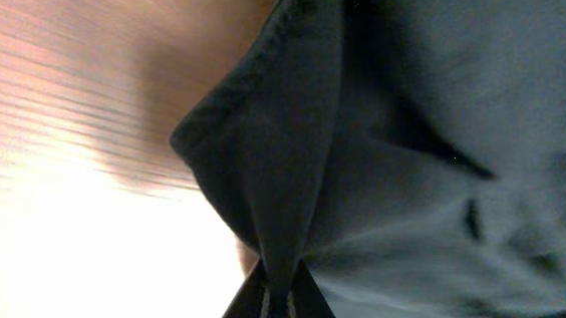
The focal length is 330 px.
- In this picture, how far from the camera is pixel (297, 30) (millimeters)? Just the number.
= 103
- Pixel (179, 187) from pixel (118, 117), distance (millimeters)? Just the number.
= 30
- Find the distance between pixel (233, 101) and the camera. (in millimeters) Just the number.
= 104
